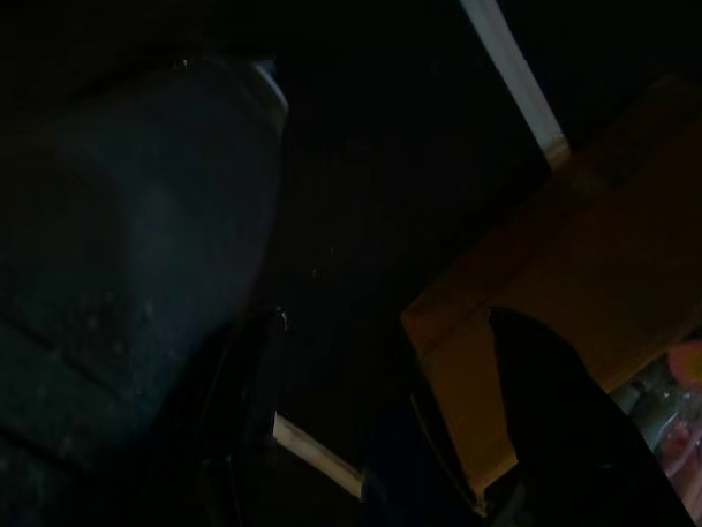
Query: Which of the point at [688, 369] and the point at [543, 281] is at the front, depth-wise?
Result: The point at [688, 369].
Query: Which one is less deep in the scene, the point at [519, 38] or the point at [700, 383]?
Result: The point at [700, 383].
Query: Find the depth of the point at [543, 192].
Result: 652 mm.
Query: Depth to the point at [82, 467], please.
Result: 69 mm.
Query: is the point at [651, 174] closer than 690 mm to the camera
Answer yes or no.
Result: Yes.
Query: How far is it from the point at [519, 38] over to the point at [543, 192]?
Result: 204 mm.
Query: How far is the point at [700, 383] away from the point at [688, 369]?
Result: 13 mm.
